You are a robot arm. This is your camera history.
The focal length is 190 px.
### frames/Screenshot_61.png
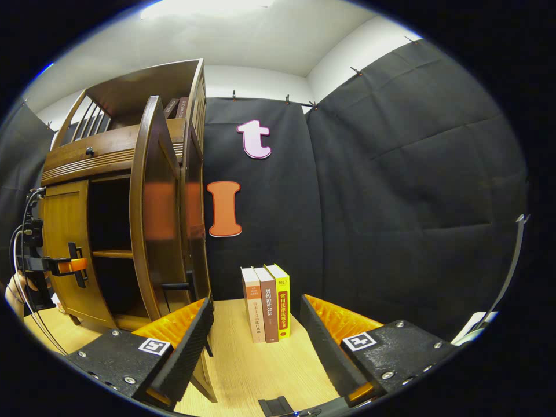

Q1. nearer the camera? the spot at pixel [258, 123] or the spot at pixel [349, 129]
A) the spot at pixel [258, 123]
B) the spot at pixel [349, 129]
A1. B

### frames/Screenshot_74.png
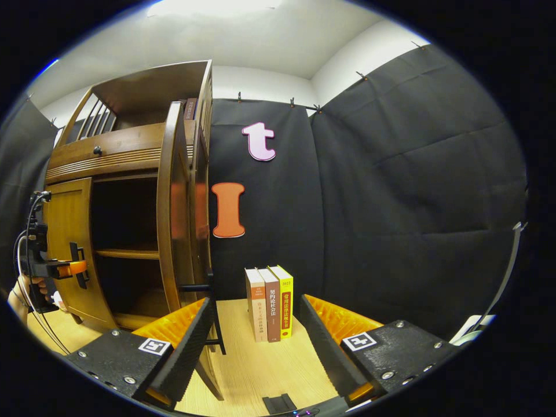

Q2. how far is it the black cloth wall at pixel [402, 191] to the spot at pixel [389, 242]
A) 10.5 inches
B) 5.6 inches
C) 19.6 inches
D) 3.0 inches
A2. A

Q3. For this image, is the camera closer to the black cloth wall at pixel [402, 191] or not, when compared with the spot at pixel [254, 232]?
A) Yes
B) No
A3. A

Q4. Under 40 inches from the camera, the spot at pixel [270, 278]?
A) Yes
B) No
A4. A

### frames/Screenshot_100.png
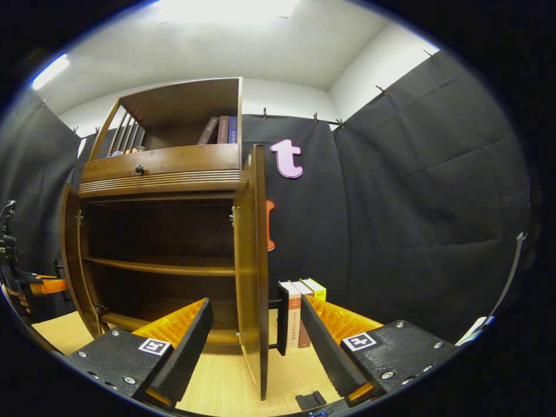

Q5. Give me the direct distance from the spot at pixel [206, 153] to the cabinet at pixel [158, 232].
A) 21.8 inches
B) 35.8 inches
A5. A

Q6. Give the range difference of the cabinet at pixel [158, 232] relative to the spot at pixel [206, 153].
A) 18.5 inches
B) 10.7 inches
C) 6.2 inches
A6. B

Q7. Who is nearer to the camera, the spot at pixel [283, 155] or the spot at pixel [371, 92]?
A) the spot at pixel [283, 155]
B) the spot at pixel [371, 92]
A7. A

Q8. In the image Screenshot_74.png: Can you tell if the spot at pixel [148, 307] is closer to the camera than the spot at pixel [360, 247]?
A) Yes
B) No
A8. A

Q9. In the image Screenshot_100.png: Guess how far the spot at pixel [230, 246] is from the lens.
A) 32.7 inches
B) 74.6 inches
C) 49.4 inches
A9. A

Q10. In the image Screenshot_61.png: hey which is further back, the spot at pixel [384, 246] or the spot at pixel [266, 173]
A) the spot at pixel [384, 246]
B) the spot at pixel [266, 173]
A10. B

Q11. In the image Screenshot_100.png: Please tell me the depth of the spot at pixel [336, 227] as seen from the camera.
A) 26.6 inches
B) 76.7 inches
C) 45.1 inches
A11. C

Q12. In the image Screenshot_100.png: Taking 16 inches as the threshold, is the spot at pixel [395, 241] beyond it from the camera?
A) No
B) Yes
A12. B

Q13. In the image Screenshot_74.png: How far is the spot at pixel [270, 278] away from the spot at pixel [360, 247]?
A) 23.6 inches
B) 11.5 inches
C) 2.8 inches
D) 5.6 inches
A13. A

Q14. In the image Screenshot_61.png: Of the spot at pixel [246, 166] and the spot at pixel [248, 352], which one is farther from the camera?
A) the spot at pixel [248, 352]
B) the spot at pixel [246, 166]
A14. B

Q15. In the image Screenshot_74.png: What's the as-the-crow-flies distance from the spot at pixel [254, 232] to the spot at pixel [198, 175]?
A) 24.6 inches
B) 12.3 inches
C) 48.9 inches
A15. A

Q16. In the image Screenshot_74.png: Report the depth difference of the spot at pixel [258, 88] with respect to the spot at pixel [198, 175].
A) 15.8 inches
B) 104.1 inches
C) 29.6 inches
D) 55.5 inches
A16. D

